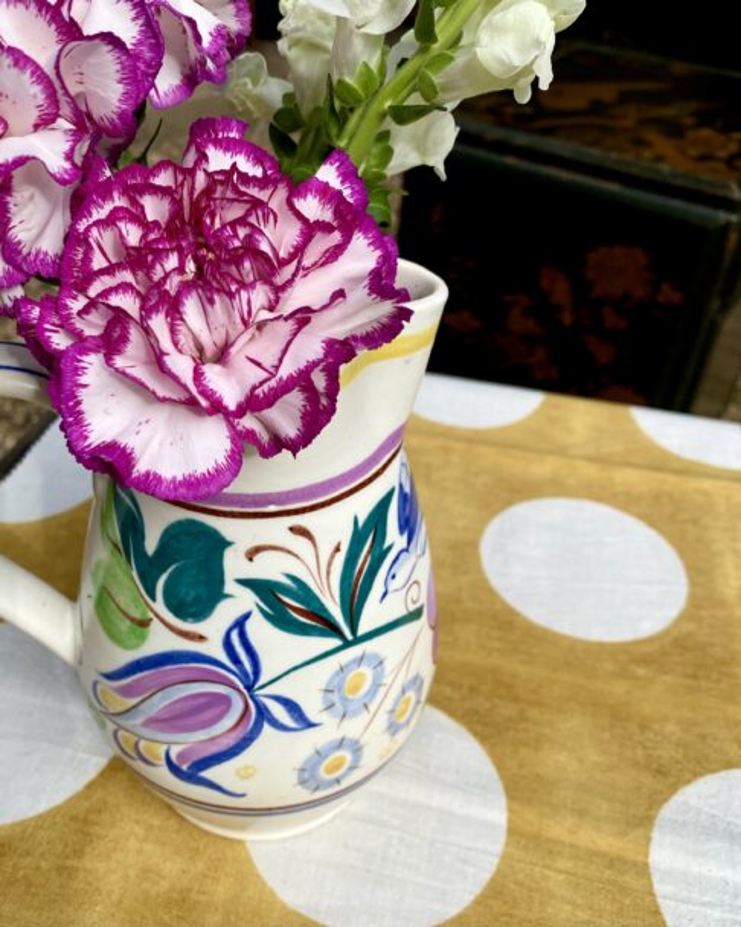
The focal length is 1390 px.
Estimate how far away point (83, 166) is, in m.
0.254
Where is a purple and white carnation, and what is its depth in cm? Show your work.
Position in the image: (211, 311)
Edge pixels: (70, 445), (357, 174)
Size in the image = sqrt((357 - 70)**2 + (445 - 174)**2) = 395 px
Actual size ~ 7.1 cm
Depth = focal length * actual size / size in the image = 1390 * 7.1 / 395 = 25.0 cm
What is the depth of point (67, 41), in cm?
24.3
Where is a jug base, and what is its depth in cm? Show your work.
Position in the image: (259, 822)
Edge pixels: (182, 816), (348, 804)
Size in the image = sqrt((348 - 182)**2 + (816 - 804)**2) = 166 px
Actual size ~ 4.1 cm
Depth = focal length * actual size / size in the image = 1390 * 4.1 / 166 = 34.3 cm
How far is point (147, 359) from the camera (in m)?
0.252
